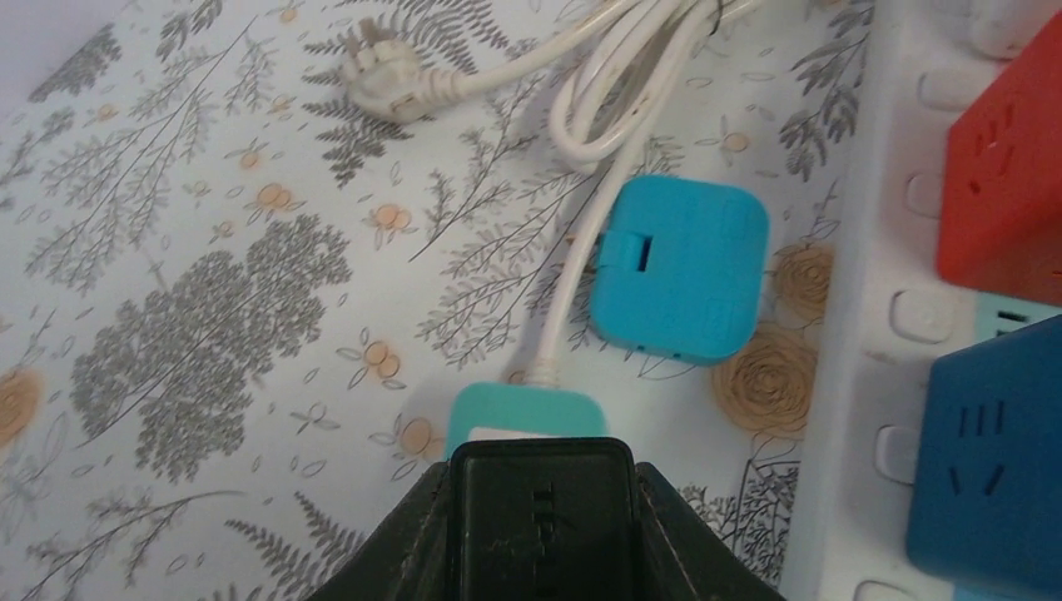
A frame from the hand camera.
<question>width of the blue cube adapter at (684, 238)?</question>
<answer>About 56 millimeters.</answer>
